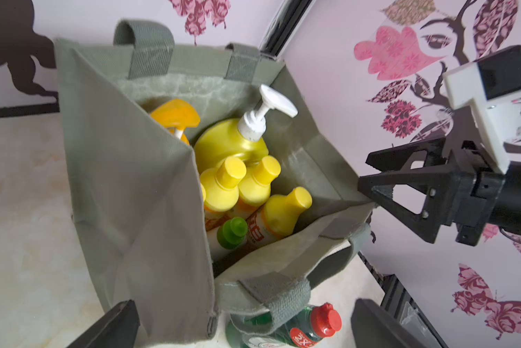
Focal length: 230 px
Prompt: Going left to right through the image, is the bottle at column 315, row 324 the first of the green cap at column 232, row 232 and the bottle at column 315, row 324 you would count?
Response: No

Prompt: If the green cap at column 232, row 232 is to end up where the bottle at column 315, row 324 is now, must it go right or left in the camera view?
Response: Right

